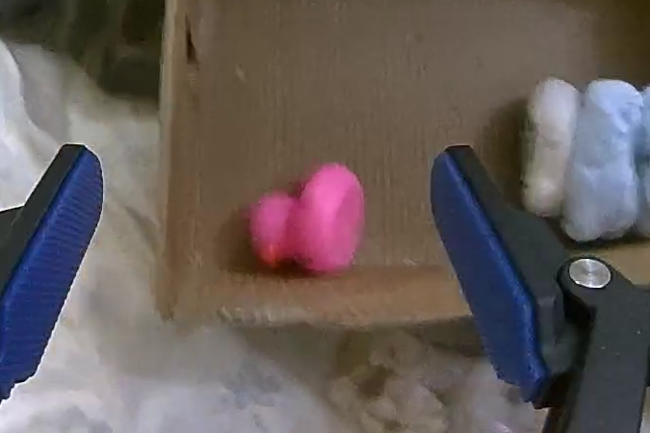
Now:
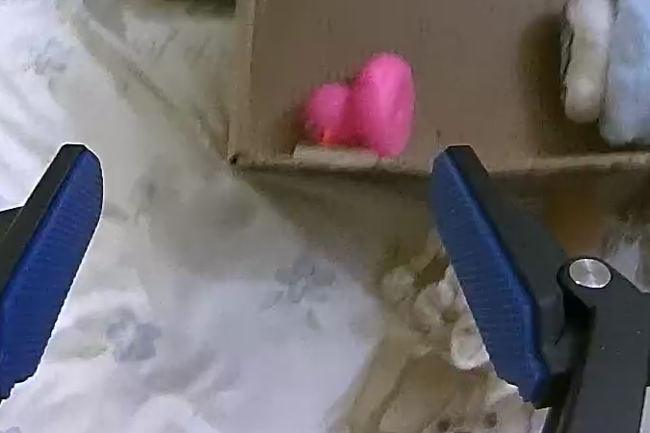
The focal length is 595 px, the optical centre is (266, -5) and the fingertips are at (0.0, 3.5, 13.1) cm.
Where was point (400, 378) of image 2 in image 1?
out of view
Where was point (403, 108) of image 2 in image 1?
[349, 220]
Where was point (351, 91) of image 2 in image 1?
[295, 207]
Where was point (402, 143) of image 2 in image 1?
[347, 256]
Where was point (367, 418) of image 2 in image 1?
out of view
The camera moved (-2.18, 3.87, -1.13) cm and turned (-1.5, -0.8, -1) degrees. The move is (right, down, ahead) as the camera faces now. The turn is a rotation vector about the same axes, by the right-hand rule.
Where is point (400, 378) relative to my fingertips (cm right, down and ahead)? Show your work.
Same point in image 1: out of view, so can't triangulate
Depth ~ 19.8 cm
Right of the camera ~ 5.4 cm
Down from the camera ~ 15.4 cm
Offset = (right, down, depth) - fingertips = (5.4, 15.4, 19.8) - (0.0, 3.5, 13.1) = (5.4, 11.9, 6.7) cm
If I closed now, would that point be between the fingertips? no
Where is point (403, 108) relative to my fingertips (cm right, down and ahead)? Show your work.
Same point in image 1: (349, 220)
Lens distortion: too large to triangulate
Depth ~ 23.8 cm
Right of the camera ~ 5.6 cm
Down from the camera ~ 4.7 cm
Offset = (right, down, depth) - fingertips = (5.6, 4.7, 23.8) - (0.0, 3.5, 13.1) = (5.6, 1.2, 10.7) cm
If I closed now, would that point be between the fingertips? no
